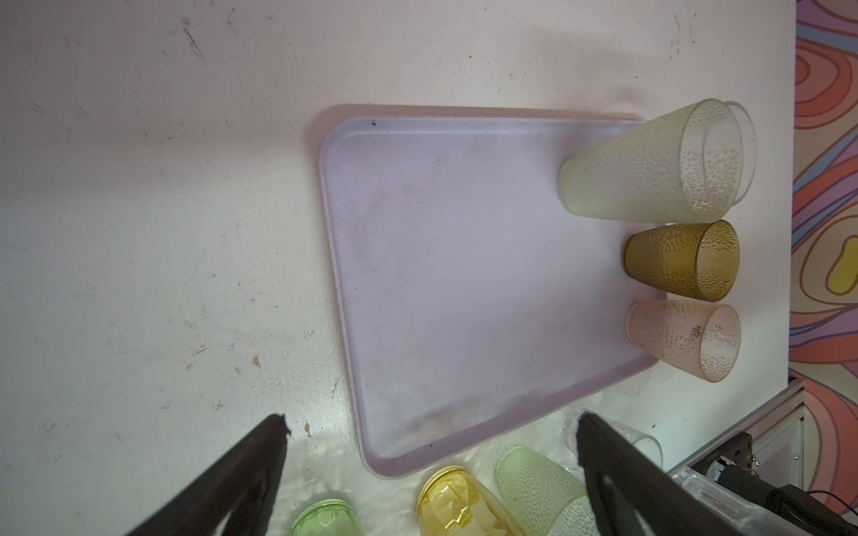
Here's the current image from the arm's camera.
Only counting the approach direction, the tray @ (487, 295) is forward of the fingertip plane by 0.175 metres.
Taken left-right from the claw, the tray is located 0.053 metres right.
